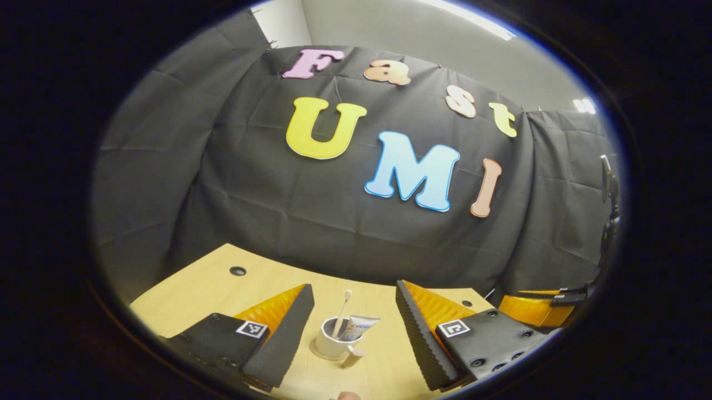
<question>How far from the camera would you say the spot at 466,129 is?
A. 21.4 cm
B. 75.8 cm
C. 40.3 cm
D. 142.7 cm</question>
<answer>B. 75.8 cm</answer>
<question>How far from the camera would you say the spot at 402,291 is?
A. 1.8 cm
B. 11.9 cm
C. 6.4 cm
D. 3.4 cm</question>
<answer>B. 11.9 cm</answer>
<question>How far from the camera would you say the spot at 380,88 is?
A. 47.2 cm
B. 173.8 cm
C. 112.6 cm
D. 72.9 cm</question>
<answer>D. 72.9 cm</answer>
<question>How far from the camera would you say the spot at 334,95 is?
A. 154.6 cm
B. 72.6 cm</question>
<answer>B. 72.6 cm</answer>
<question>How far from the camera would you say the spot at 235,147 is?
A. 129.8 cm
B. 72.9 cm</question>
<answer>B. 72.9 cm</answer>
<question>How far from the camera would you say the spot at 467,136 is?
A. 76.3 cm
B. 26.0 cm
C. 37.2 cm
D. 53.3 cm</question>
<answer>A. 76.3 cm</answer>
